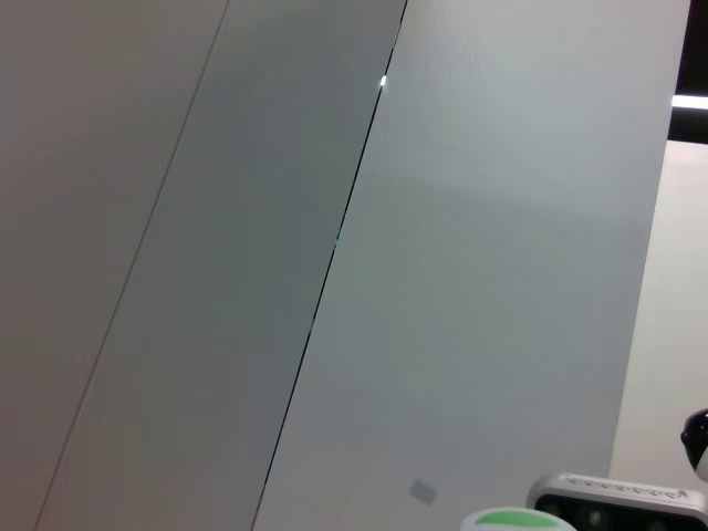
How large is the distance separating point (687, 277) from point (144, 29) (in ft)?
8.499

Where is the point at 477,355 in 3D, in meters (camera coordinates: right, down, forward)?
(0.167, 0.112, 0.859)

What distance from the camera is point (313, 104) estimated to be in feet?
2.599

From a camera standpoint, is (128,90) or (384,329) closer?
(128,90)

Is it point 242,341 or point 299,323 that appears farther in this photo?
point 299,323

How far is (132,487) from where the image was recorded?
596 millimetres

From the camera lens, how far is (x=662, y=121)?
0.889m

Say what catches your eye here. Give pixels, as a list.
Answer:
- white-green cap [514,518]

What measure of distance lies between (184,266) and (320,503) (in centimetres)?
40.0

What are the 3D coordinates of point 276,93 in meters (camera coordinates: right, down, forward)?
(-0.073, -0.183, 0.705)

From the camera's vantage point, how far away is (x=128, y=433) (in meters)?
0.576

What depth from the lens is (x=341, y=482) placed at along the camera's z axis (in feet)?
2.791

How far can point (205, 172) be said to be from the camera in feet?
2.000

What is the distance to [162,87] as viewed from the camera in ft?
1.752

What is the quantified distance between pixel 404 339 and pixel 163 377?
36.6cm

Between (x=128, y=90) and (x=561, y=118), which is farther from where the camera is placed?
(x=561, y=118)

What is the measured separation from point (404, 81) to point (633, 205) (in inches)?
14.27

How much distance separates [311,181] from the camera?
0.825m
